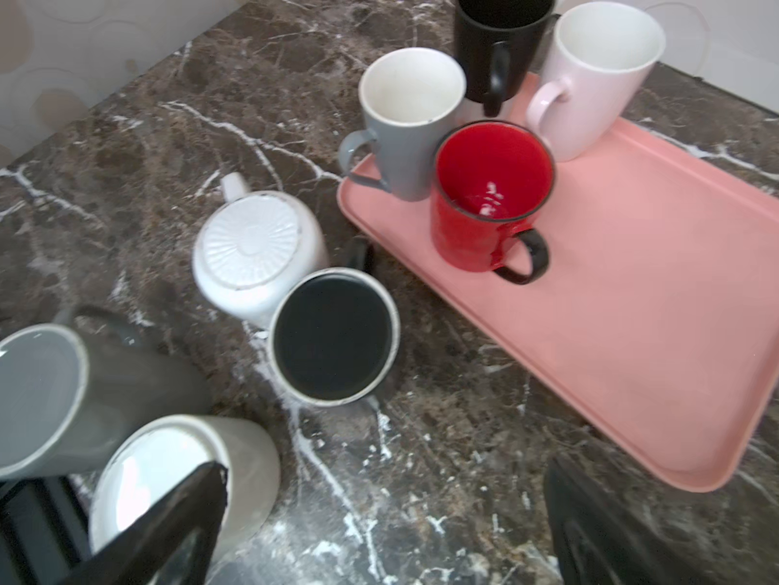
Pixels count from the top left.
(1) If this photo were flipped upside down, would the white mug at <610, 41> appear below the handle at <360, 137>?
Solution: yes
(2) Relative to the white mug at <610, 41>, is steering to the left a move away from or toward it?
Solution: away from
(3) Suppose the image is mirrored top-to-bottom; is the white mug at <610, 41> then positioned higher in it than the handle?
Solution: no
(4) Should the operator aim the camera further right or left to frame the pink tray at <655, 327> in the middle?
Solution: right
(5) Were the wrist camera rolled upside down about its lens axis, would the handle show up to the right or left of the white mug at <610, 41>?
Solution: right
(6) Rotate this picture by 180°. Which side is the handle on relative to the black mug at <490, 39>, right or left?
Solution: right
